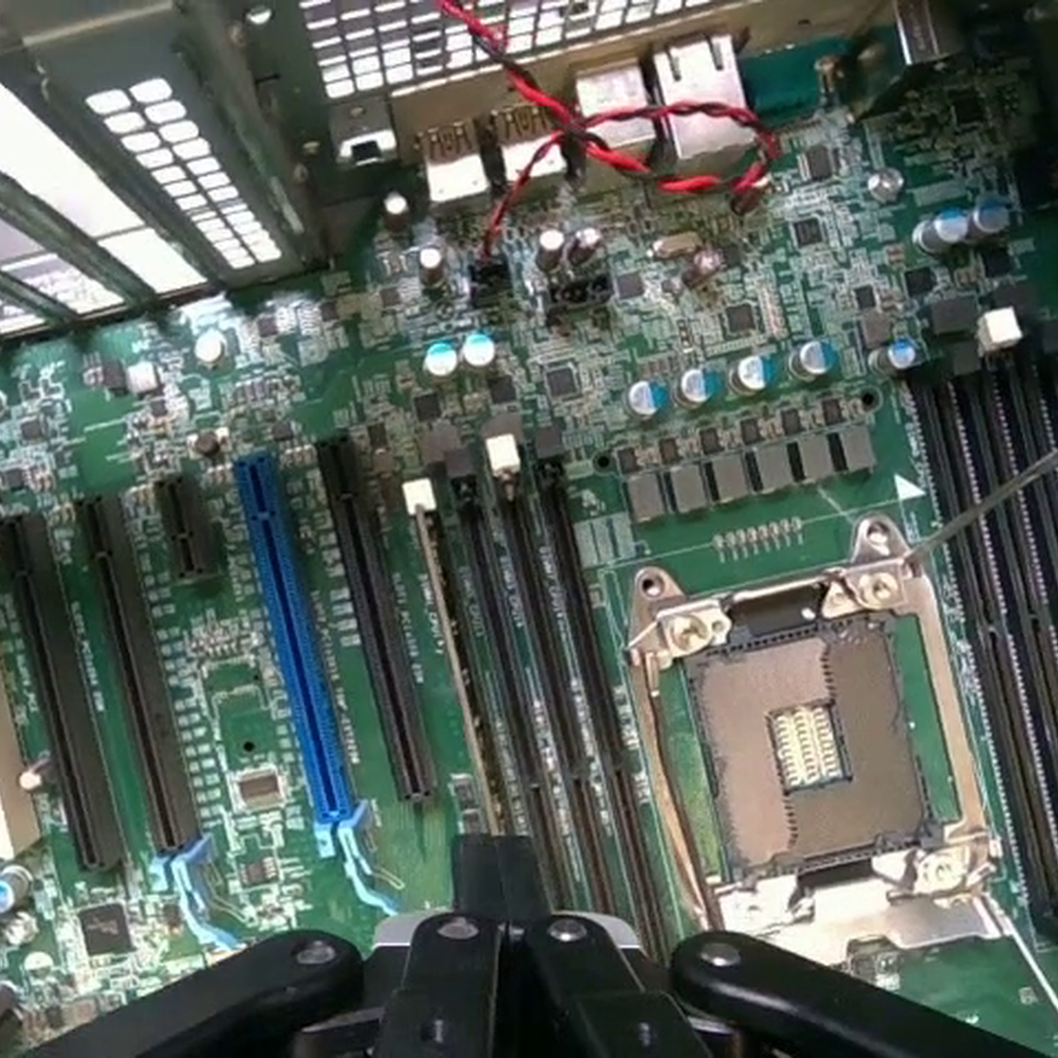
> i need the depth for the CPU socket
approx. 21.3 cm
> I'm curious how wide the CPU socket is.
approx. 7.9 cm
